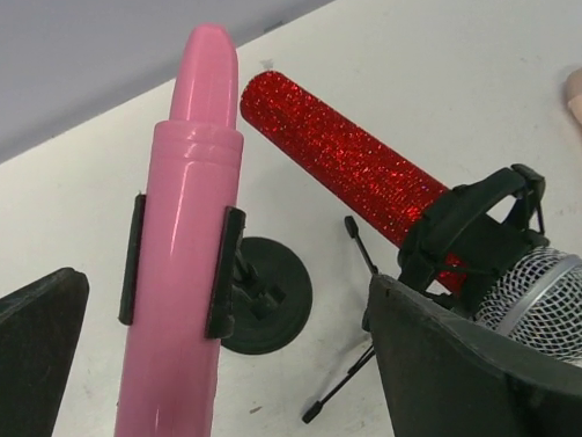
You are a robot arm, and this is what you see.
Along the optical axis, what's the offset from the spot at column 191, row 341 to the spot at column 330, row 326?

33 centimeters

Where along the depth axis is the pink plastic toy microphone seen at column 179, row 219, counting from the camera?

16 centimeters

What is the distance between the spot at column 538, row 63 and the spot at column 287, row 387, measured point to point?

44 centimeters

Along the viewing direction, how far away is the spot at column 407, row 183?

25 centimeters

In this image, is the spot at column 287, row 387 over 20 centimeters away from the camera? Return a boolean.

True

